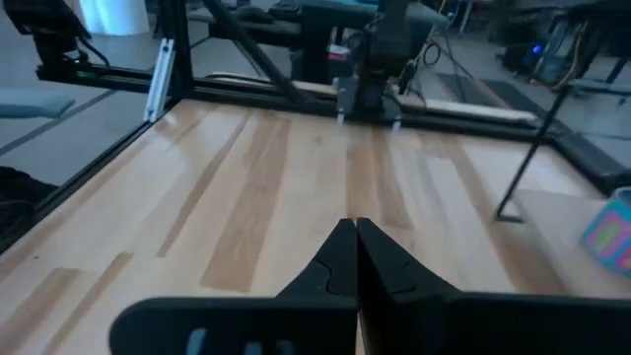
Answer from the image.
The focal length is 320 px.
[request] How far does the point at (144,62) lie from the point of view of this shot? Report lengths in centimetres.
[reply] 282 centimeters.
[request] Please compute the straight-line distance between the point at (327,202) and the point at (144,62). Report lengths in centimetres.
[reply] 305 centimeters.
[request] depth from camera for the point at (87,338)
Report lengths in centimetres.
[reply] 24 centimeters.
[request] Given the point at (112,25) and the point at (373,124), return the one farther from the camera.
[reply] The point at (112,25).
